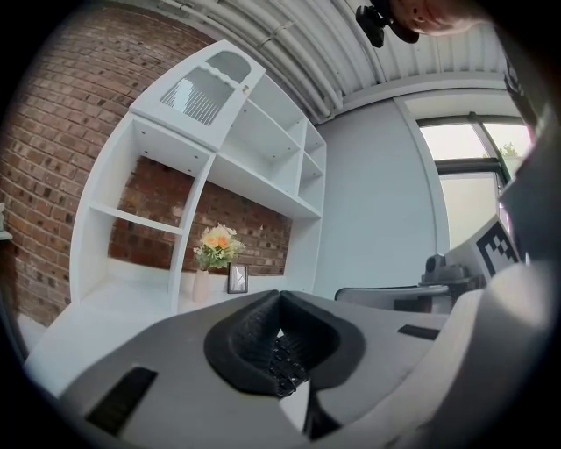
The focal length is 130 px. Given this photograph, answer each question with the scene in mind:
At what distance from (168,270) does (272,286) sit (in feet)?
1.901

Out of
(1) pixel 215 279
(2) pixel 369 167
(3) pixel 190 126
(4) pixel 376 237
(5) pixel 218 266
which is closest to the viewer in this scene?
(3) pixel 190 126

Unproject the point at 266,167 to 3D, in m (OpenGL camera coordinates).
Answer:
(-0.083, 0.357, -0.803)

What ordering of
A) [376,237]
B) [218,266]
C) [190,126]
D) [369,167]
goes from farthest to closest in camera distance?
[369,167]
[376,237]
[218,266]
[190,126]

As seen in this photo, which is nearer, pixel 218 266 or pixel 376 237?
pixel 218 266

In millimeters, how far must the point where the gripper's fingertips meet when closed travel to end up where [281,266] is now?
937

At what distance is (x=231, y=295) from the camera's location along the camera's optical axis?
559 mm

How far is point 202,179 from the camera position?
0.328 meters

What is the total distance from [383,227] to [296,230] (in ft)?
1.813

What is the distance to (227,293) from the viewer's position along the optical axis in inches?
22.14

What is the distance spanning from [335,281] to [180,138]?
0.920m

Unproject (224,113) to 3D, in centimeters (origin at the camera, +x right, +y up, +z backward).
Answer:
(-18.2, 36.5, -34.3)

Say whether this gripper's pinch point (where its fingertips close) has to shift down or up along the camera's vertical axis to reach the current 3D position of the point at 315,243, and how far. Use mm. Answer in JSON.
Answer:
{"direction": "down", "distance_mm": 68}

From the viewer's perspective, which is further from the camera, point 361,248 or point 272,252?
point 272,252

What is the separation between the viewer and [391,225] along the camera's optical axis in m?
0.627

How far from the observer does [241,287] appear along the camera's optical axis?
2.025ft

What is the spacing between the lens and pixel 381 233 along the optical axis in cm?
64.5

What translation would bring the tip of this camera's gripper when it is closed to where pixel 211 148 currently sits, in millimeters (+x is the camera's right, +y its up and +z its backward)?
(-208, 274, -222)

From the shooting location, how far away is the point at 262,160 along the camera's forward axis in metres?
0.780

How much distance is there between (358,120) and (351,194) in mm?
845

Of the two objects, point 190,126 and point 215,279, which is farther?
point 215,279

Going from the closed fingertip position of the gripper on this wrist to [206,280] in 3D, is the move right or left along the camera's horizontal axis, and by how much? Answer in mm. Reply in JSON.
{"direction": "left", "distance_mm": 275}

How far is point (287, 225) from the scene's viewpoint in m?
1.054

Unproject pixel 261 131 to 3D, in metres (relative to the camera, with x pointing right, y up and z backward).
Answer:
(-0.093, 0.473, -0.590)

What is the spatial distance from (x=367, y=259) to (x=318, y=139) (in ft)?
2.978

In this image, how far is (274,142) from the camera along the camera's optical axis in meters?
0.660

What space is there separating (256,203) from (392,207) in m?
0.846
